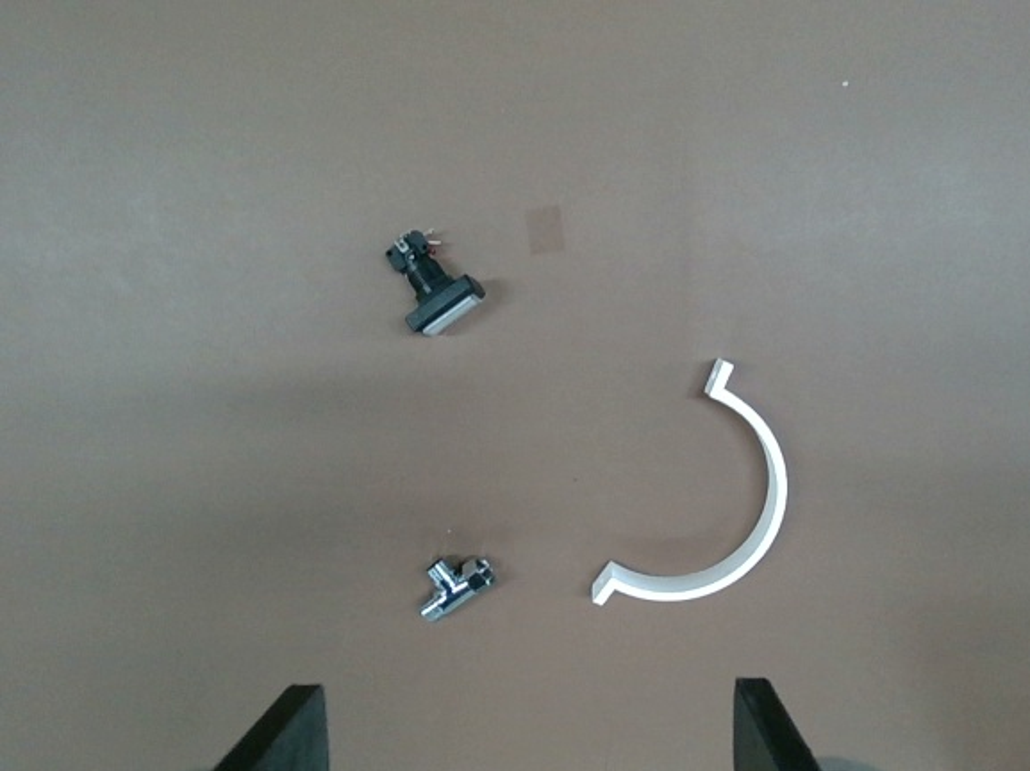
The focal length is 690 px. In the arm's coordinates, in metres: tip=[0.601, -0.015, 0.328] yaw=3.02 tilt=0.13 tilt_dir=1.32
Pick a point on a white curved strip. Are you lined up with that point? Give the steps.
White curved strip: at (616, 579)
Where the gripper would land: (569, 424)
Offset right in the picture ≈ 0.032 m
Offset up in the picture ≈ -0.112 m
Picture right, in the arm's axes = (cos(yaw), sin(yaw)) = (cos(3.02), sin(3.02)) = (-0.993, 0.121)
Picture up, in the arm's axes = (-sin(yaw), cos(yaw)) = (-0.121, -0.993)
Move = offset right · picture right + offset up · picture up = 0.032 · (-0.993, 0.121) + (-0.112) · (-0.121, -0.993) = (-0.018, 0.115) m
Target = tip + move = (0.601, -0.015) + (-0.018, 0.115) = (0.583, 0.100) m
Distance to move = √((-0.018)² + 0.115²) = 0.116 m
Lined up (within 0.02 m)? 0.116 ≥ 0.02, so no
